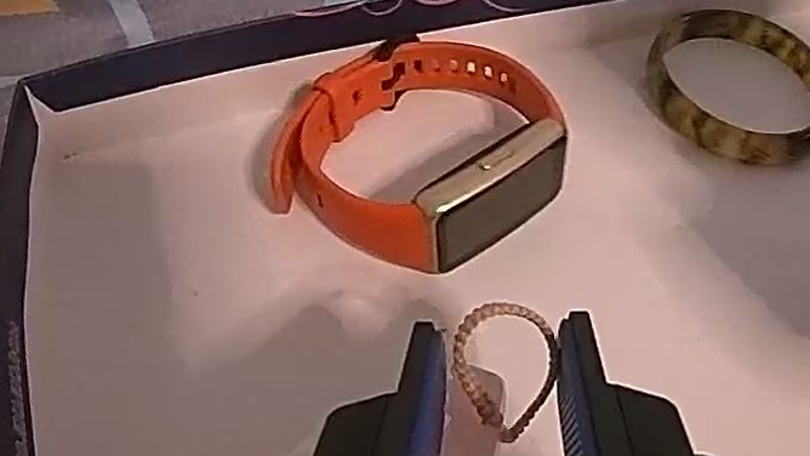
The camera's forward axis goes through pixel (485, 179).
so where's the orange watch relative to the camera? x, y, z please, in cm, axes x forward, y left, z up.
(16.5, 0.3, -1.2)
